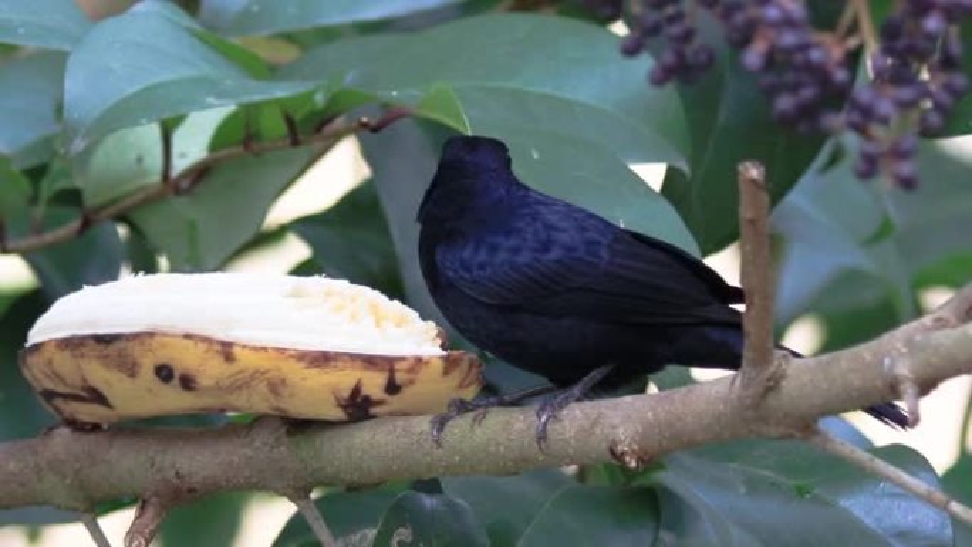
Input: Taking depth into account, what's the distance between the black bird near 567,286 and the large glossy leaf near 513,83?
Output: 0.075 m
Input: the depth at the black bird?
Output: 0.925 m
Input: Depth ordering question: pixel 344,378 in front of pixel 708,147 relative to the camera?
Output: yes
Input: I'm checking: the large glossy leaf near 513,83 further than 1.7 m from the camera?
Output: no
